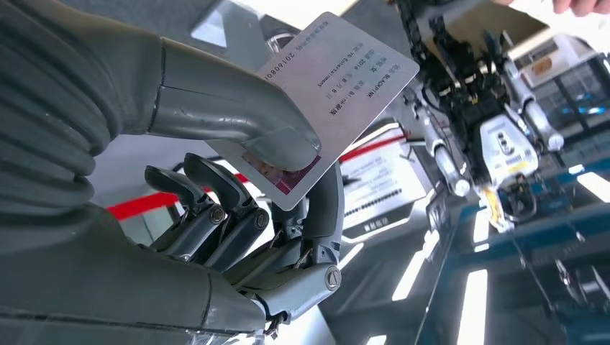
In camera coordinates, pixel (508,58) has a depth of 1.85 m.
